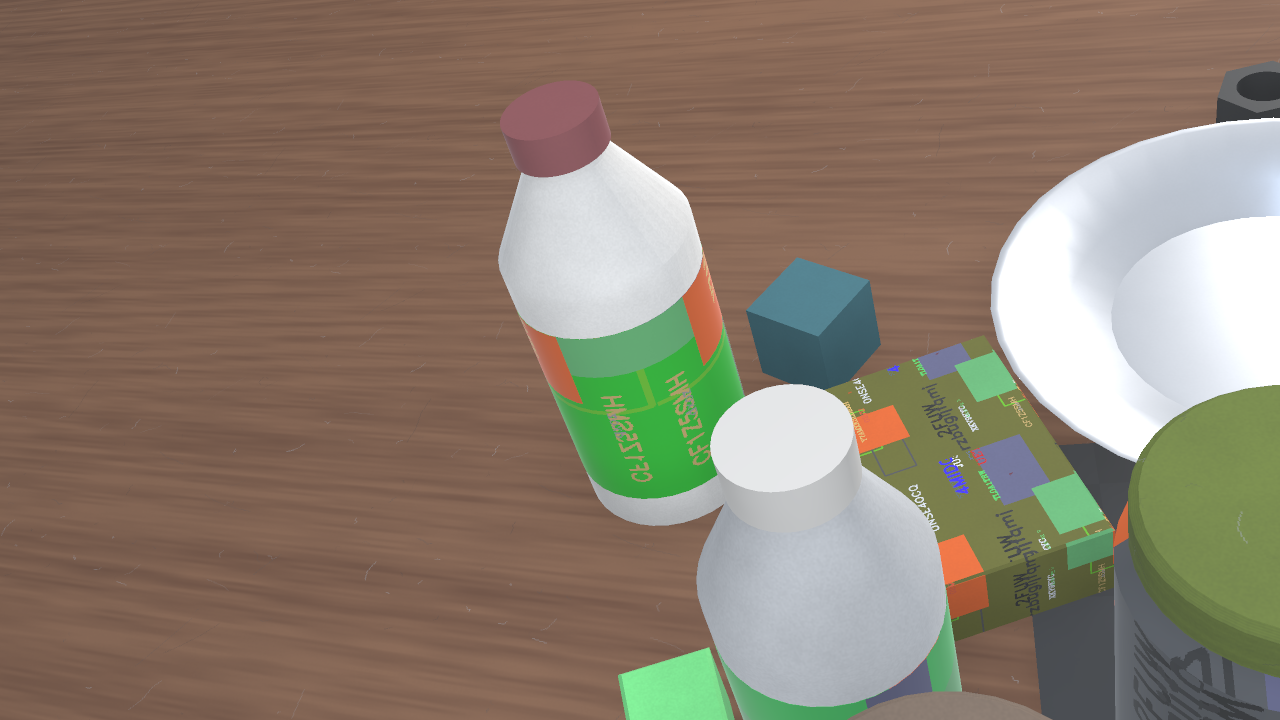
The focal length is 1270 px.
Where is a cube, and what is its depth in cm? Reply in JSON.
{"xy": [814, 325], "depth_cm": 45.1}
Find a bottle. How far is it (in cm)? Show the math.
Pixel: (818, 568)
Edge pixels: (696, 580), (929, 523)
Span in the image = √((929 − 696)² + (580 − 523)²) = 240 px
Real span ≈ 5.4 cm
Distance from the camera = focal length × real span ÷ span in the image = 1270 × 5.4 ÷ 240 = 28.6 cm
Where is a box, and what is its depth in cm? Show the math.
Pixel: (983, 484)
Edge pixels: (916, 359), (1046, 609)
Span in the image = √((1046 − 916)² + (609 − 359)²) = 282 px
Real span ≈ 9.3 cm
Distance from the camera = focal length × real span ÷ span in the image = 1270 × 9.3 ÷ 282 = 41.9 cm
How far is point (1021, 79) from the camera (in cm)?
58.3
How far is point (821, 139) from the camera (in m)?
0.589
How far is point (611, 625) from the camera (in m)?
0.420
